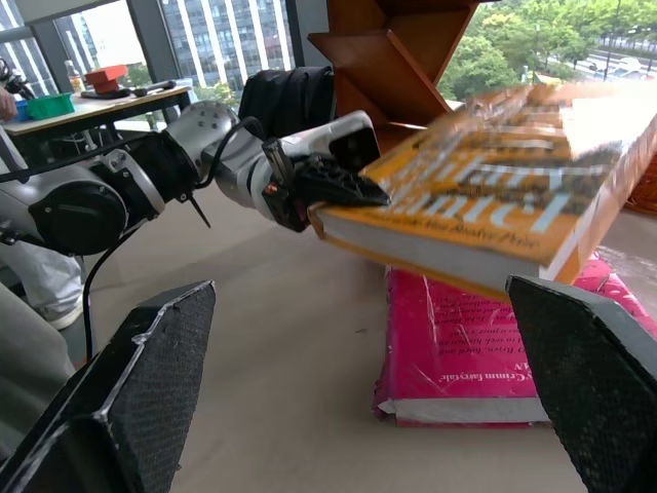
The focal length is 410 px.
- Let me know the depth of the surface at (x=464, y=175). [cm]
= 25.5
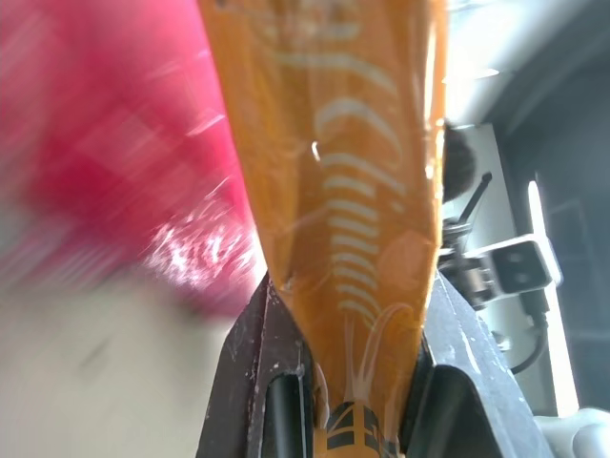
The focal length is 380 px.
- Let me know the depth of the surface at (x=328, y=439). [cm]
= 6.4
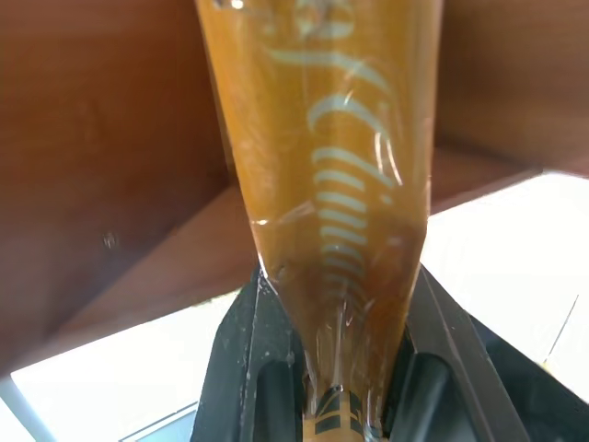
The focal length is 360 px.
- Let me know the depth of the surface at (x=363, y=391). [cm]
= 6.8
